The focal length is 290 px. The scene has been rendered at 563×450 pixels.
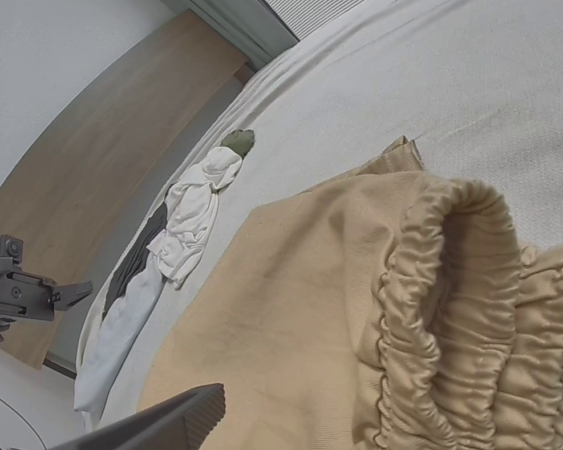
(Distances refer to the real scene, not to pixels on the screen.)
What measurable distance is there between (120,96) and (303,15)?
0.82 metres

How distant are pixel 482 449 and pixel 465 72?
253 millimetres

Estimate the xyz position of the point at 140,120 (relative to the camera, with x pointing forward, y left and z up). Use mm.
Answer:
(1085, 543, 387)

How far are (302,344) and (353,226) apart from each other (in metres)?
0.06

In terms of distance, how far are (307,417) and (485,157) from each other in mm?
156

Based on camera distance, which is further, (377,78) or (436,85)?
(377,78)

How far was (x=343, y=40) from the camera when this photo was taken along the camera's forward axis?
21.47 inches

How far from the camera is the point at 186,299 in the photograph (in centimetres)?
37.2

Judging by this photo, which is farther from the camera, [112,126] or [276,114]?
[112,126]

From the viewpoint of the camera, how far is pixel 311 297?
0.14 metres

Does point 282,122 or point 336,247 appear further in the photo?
point 282,122

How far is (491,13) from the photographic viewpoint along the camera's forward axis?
22.0 cm

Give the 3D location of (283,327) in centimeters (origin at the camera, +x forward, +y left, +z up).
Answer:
(13.6, 0.0, -4.8)

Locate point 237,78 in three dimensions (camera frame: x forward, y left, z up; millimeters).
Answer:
(1415, 242, 712)

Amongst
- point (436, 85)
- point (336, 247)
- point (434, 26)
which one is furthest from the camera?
point (434, 26)

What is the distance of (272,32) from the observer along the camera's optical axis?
1.21m

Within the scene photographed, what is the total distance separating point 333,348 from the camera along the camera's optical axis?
0.11 m

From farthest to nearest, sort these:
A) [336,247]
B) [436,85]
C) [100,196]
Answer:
[100,196] > [436,85] > [336,247]

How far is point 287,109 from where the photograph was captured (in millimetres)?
507

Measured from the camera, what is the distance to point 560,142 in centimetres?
10.1

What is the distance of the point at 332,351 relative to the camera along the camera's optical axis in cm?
11.2

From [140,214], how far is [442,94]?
105.6 centimetres

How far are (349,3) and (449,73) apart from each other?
1.13m
